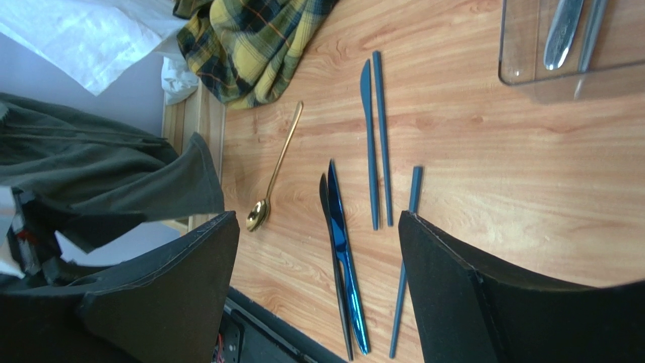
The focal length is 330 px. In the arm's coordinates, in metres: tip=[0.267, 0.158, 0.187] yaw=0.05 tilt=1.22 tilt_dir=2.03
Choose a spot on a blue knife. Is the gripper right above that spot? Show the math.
Blue knife: at (341, 242)
Where the gripper would land: (478, 222)
Error right in the picture ≈ -0.155 m
Error up in the picture ≈ -0.019 m
Picture right, in the arm's axes = (cos(yaw), sin(yaw)) = (cos(0.05), sin(0.05)) = (0.999, 0.050)
Picture up, in the arm's axes = (-sin(yaw), cos(yaw)) = (-0.050, 0.999)
Move = error right · picture right + error up · picture up = -0.155 · (0.999, 0.050) + (-0.019) · (-0.050, 0.999) = (-0.154, -0.027) m
New position = tip + move = (0.267, 0.158) + (-0.154, -0.027) = (0.113, 0.131) m
Distance to move = √((-0.154)² + (-0.027)²) = 0.156 m
Lined up (within 0.02 m)? 0.156 ≥ 0.02, so no
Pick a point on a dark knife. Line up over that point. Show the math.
Dark knife: at (323, 180)
Where the gripper would land: (478, 222)
Error right in the picture ≈ -0.184 m
Error up in the picture ≈ 0.056 m
Picture right, in the arm's axes = (cos(yaw), sin(yaw)) = (cos(0.05), sin(0.05)) = (0.999, 0.050)
Picture up, in the arm's axes = (-sin(yaw), cos(yaw)) = (-0.050, 0.999)
Move = error right · picture right + error up · picture up = -0.184 · (0.999, 0.050) + 0.056 · (-0.050, 0.999) = (-0.187, 0.047) m
New position = tip + move = (0.267, 0.158) + (-0.187, 0.047) = (0.080, 0.205) m
Distance to move = √((-0.187)² + 0.047²) = 0.193 m
Lined up already (within 0.02 m)? 0.193 ≥ 0.02, so no
